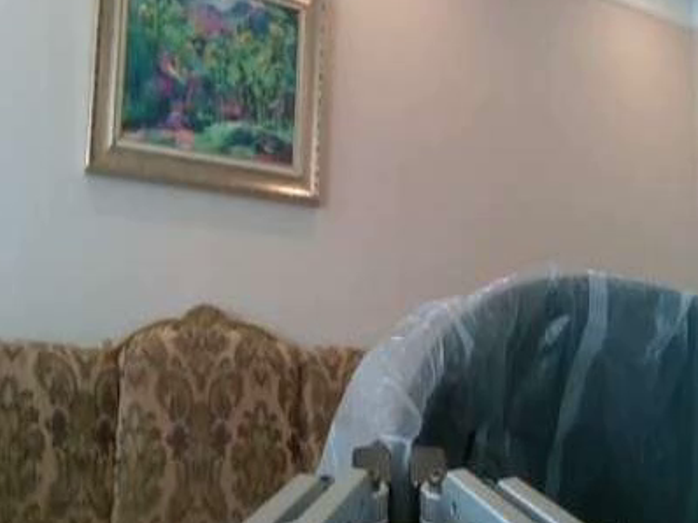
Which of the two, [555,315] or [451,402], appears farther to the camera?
[555,315]

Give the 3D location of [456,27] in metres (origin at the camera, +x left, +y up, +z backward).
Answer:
(-0.473, 0.768, -2.471)

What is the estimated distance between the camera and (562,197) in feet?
8.641

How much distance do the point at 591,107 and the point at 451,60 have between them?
819mm

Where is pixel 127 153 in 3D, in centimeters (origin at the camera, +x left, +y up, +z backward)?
(72.9, 26.8, -190.2)

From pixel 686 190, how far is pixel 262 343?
247.6 cm

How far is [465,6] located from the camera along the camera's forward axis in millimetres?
2497

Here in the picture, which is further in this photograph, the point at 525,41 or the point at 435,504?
the point at 525,41

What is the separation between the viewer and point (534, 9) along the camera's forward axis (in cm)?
265.4

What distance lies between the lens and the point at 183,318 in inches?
73.45

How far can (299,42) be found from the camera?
215.9cm

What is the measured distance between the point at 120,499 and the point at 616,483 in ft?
4.883

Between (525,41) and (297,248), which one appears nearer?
(297,248)

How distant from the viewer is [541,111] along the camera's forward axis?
262.0cm

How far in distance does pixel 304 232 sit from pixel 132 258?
23.60 inches

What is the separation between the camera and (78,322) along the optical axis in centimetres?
180.9

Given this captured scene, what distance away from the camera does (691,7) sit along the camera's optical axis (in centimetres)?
309.1

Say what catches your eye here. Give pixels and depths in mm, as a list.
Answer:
- bag liner [398,355]: 248 mm
